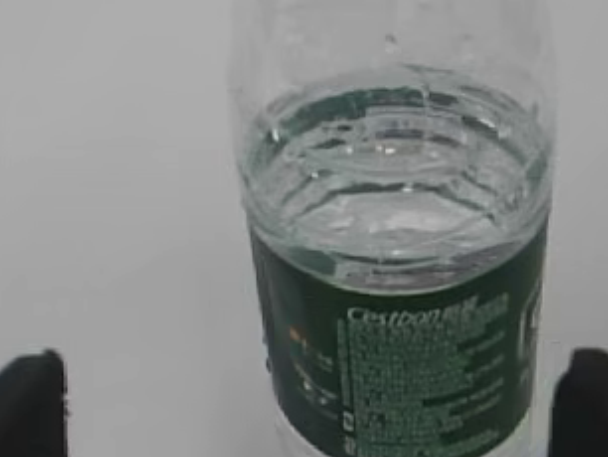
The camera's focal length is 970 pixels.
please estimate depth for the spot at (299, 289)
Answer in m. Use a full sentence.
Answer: From the lens, the spot at (299, 289) is about 0.179 metres away.
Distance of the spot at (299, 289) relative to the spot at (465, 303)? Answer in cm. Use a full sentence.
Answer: Going straight from the spot at (465, 303) to the spot at (299, 289) covers 3.0 centimetres.
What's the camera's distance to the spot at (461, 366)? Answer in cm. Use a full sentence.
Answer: The spot at (461, 366) sits 18.5 centimetres from the camera.
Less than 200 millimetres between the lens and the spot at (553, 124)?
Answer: no
